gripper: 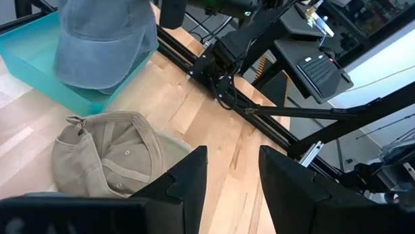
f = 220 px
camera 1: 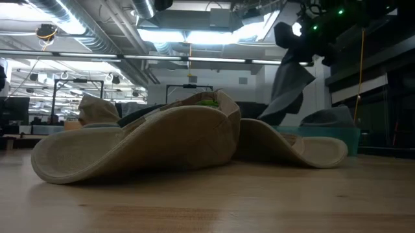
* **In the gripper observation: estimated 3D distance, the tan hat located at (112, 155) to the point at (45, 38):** 0.28 meters.
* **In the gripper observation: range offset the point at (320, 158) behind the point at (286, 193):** 0.70 meters.
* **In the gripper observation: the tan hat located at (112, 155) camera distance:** 0.38 meters.
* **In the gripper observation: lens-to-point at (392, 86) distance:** 2.89 meters.
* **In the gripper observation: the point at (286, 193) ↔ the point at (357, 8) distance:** 4.00 meters.
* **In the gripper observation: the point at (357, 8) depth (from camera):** 3.08 meters.
